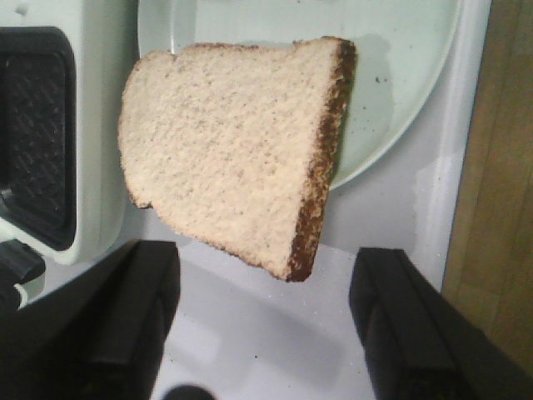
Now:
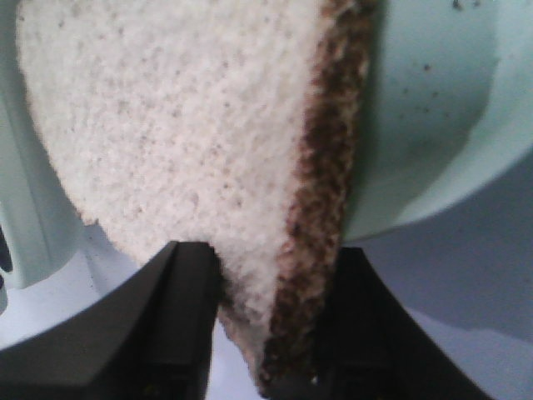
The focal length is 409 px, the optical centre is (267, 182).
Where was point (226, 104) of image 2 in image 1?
[274, 119]
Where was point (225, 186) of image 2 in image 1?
[265, 162]
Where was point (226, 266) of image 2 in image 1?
[258, 212]
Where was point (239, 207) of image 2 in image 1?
[273, 173]
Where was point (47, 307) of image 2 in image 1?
hidden
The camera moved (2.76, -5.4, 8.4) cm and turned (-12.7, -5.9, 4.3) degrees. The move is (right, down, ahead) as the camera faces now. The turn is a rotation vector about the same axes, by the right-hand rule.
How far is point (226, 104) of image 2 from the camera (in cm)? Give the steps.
Match in image 1: (274, 119)
Lens distortion: small
Without the rotation = (274, 119) rotated by (12.7, 5.9, -4.3) degrees = (310, 18)
Parallax in y = 18 − 104 = -86 px
Pixels from centre = 18 − 182 = -164 px
Depth = (focal length × move down − pixels from centre × move ahead) ÷ parallax = (409 × (-5.4) − (-164) × 8.4) ÷ (-86) = (-2208.6 − (-1377.6)) ÷ (-86) = -831 ÷ (-86) = 9.7 cm
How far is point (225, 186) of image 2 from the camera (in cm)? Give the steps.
Match in image 1: (265, 162)
Lens distortion: small
Without the rotation = (265, 162) rotated by (12.7, 5.9, -4.3) degrees = (303, 67)
Parallax in y = 67 − 186 = -119 px
Pixels from centre = 67 − 182 = -115 px
Depth = (focal length × move down − pixels from centre × move ahead) ÷ parallax = (409 × (-5.4) − (-115) × 8.4) ÷ (-119) = (-2208.6 − (-966)) ÷ (-119) = -1242.6 ÷ (-119) = 10.4 cm
